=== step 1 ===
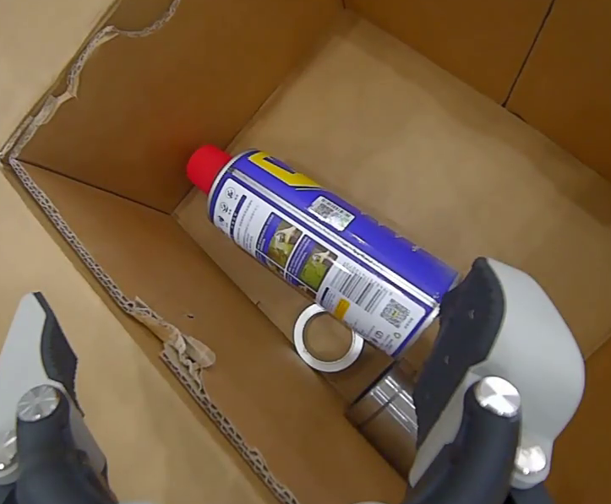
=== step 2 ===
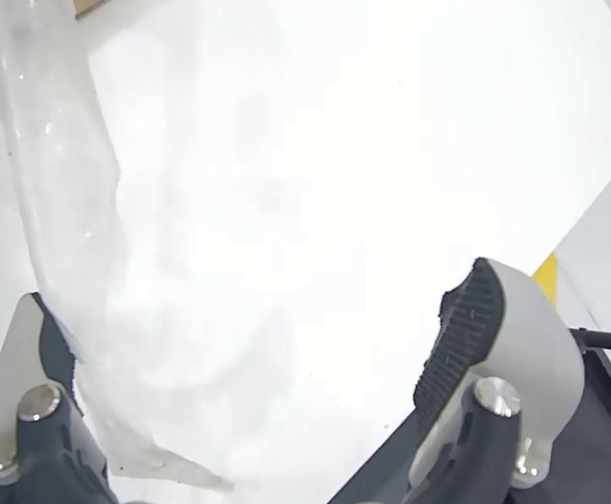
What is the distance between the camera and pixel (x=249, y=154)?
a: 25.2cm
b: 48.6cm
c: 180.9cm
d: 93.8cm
a: 25.2cm
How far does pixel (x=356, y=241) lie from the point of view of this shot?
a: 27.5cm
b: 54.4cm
a: 27.5cm
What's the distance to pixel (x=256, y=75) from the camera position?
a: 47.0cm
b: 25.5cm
b: 25.5cm
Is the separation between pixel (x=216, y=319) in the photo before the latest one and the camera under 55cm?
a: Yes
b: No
a: Yes
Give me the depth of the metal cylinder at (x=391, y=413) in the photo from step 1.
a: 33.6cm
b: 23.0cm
b: 23.0cm
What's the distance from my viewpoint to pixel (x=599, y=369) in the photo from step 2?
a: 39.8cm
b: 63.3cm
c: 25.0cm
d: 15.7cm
b: 63.3cm
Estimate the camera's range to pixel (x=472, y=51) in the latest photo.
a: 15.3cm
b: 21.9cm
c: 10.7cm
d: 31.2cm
d: 31.2cm
